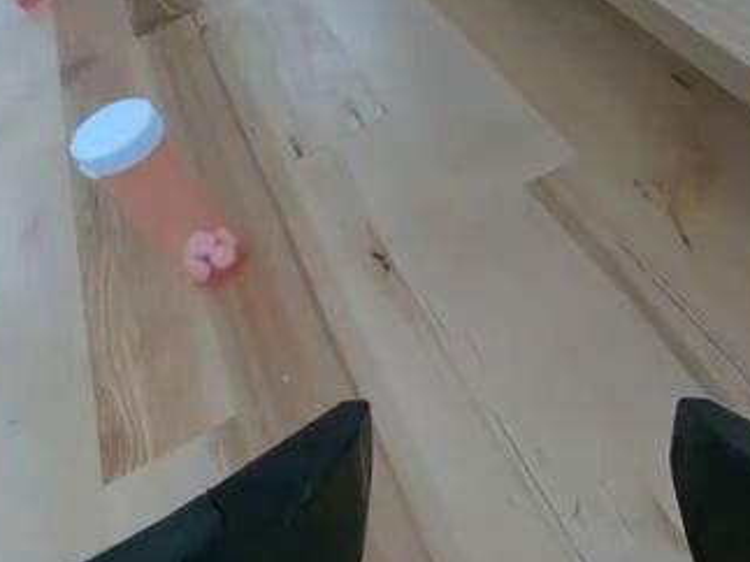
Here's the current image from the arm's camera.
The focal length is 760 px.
Work out where to send the fingers, relative to themselves, to reach the pink bottle at [126, 156]. Report lengths in cm. left: 10.6 cm / up: 1.8 cm / forward: 12.1 cm
